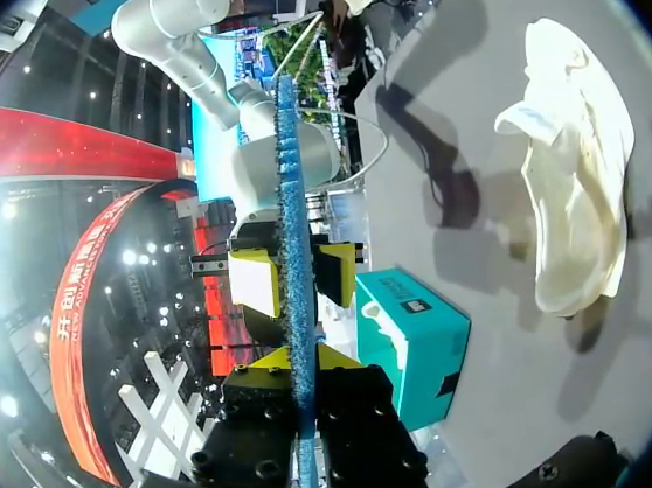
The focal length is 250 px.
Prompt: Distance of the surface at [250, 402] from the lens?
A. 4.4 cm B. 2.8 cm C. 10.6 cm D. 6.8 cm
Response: D

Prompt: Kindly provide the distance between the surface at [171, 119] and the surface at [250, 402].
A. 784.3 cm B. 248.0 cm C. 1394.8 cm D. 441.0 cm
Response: A

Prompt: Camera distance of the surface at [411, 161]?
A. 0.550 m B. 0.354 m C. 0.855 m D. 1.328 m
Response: A

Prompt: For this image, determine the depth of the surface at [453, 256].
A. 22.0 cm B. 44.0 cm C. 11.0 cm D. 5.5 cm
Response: B

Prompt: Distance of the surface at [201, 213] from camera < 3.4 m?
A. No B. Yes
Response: A

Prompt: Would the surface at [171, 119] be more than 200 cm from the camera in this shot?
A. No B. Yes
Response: B

